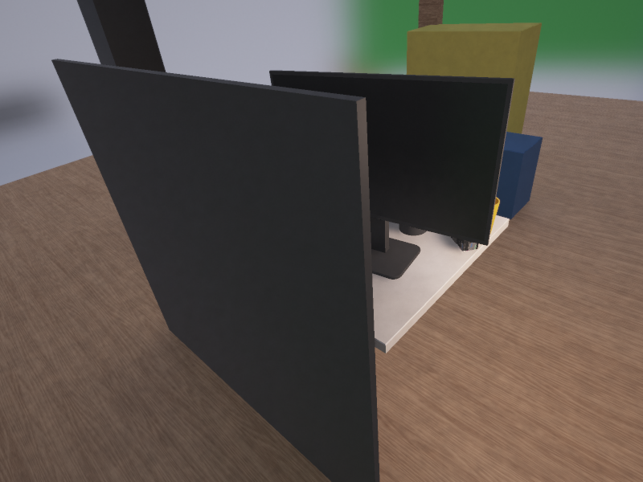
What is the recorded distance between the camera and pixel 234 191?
88.6 cm

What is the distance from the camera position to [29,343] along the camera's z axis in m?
2.083

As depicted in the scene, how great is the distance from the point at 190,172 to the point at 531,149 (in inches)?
86.62

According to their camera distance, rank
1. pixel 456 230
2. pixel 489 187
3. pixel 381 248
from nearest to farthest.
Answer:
pixel 489 187 < pixel 456 230 < pixel 381 248

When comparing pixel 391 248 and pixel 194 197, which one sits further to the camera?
pixel 391 248

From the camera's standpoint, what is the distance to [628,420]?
1.439 m

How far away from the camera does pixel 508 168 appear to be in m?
2.455

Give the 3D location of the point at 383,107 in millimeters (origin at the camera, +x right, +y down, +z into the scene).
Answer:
(142, -305, 909)

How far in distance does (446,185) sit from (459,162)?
0.064 m

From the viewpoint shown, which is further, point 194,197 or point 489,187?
point 194,197

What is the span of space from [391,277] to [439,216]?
8.15 inches

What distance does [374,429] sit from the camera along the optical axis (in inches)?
38.00

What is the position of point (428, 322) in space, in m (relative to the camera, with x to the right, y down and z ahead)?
(0.520, 0.395, 1.928)

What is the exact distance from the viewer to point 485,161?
839mm

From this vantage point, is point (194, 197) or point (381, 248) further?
point (381, 248)

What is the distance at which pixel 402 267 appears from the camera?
1.084 metres

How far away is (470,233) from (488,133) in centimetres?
24.3

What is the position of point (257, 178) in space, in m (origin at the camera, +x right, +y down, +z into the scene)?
(-0.127, -0.124, 0.794)

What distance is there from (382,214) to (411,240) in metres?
0.189

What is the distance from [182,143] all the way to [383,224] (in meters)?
0.557

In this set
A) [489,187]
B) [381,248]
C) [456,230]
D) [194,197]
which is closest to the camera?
[489,187]

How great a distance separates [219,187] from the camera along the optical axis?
92.8cm

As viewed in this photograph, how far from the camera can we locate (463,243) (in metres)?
1.119
